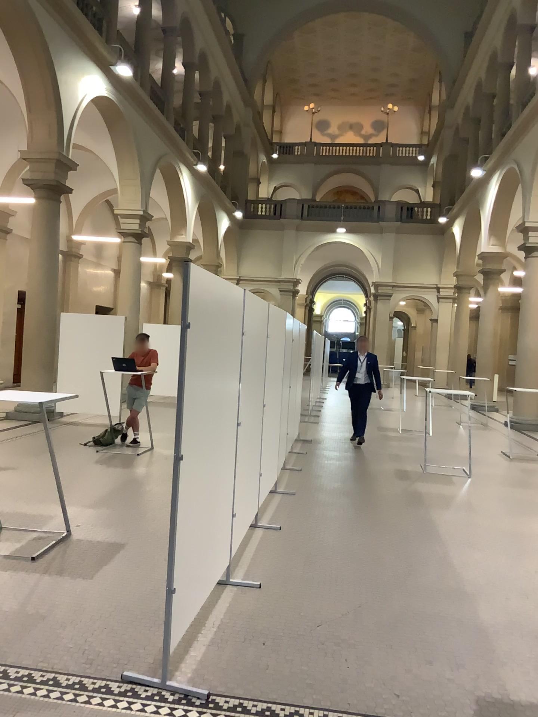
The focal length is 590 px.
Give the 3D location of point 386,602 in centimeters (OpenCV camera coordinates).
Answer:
(74, 156, 369)

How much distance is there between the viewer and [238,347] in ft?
12.7

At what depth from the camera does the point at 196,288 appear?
2.86 metres

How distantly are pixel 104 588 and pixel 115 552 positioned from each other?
0.62 m

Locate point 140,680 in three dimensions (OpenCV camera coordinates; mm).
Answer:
(-575, 1485, 2674)

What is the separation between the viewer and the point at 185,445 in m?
2.95

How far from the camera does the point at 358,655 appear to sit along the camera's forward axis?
3055 mm

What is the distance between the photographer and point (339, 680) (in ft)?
9.26

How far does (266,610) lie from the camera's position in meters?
3.48

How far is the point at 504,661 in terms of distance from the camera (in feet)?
10.1

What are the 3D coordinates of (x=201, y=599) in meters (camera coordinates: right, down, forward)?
(-0.35, 1.33, 3.17)

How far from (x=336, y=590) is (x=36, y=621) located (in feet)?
5.89

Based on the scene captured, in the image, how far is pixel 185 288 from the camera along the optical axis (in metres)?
2.81

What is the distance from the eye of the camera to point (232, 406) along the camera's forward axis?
12.5ft

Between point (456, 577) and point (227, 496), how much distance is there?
1746 millimetres
